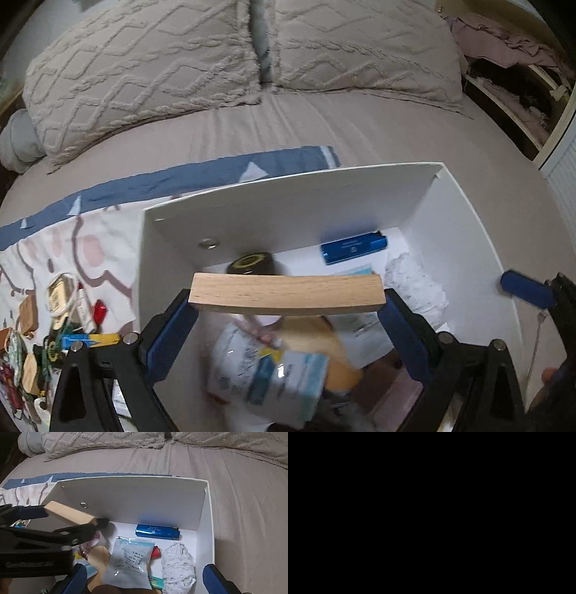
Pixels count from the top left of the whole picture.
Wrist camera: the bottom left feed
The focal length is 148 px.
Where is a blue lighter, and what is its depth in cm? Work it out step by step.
Position in the image: (157, 532)
Edges: (135, 530), (180, 534)
Apparent size = √((180 - 135)² + (534 - 530)²) = 45 px
Real size ≈ 8.2 cm
Distance from the camera = focal length · real size / apparent size = 148 · 8.2 / 45 = 27.0 cm
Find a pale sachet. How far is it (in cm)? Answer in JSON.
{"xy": [131, 563], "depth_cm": 21.0}
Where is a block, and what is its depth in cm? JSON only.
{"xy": [69, 513], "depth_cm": 16.2}
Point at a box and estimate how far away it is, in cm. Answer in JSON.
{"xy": [130, 493], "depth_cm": 22.8}
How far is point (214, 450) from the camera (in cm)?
46.3
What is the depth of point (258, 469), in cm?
37.4
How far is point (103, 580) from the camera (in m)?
0.190
